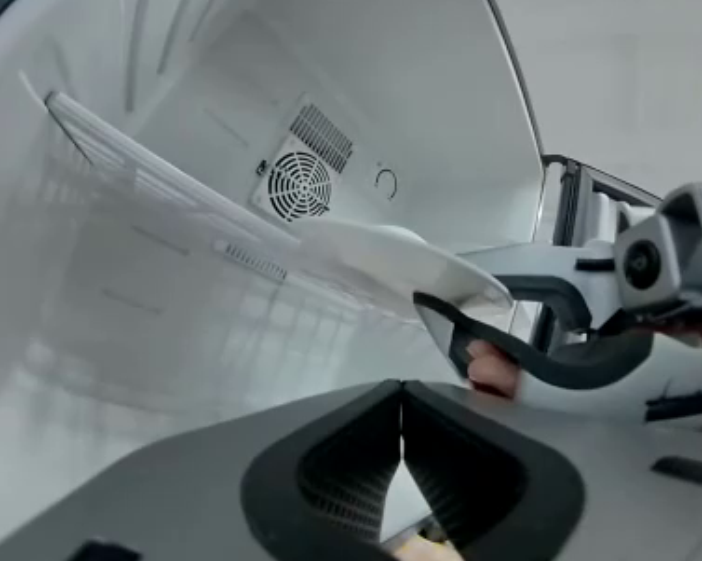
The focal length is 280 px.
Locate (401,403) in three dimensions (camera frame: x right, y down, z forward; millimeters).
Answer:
(18, 47, 104)

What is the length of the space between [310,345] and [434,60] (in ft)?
1.173

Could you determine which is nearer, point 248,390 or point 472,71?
point 472,71

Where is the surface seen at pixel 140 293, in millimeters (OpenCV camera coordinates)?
(-189, 15, 231)

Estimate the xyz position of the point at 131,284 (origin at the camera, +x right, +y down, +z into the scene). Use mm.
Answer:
(-195, 7, 224)

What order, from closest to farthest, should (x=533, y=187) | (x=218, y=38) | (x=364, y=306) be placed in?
(x=218, y=38) < (x=533, y=187) < (x=364, y=306)

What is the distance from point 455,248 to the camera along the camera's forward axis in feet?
1.137

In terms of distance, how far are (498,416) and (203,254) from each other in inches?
10.74

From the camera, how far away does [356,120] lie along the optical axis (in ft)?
1.101

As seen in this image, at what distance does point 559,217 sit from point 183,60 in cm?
42.5

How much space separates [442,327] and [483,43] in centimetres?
24.1

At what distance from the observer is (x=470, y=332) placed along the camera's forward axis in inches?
4.99

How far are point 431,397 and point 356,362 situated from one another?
1.000 feet

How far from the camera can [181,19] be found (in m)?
0.116

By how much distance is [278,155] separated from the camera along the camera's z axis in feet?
0.931

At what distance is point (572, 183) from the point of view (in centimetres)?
26.7

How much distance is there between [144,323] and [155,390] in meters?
0.065

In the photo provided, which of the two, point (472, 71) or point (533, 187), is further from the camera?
point (533, 187)

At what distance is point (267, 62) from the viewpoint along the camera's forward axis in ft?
0.813

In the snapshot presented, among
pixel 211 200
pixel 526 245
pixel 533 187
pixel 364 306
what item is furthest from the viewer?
pixel 364 306

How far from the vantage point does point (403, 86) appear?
262 mm

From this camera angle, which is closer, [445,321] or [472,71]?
[445,321]

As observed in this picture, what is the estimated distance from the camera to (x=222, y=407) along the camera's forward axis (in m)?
0.290
